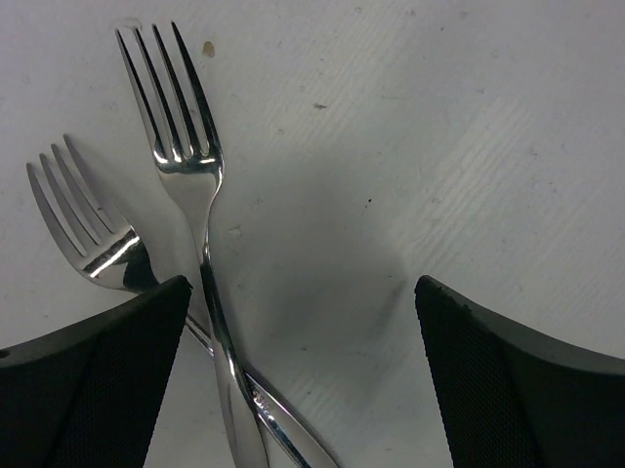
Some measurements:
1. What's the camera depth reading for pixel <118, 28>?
14 cm.
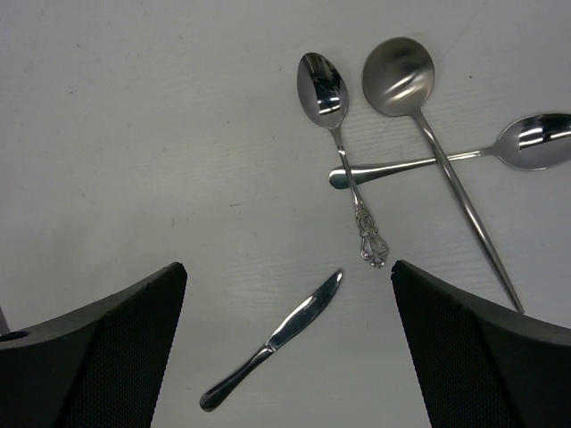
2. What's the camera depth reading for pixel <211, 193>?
30 cm.
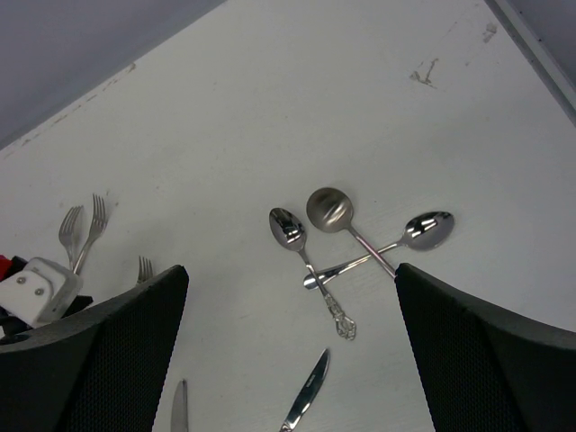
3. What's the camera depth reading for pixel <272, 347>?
40 cm.
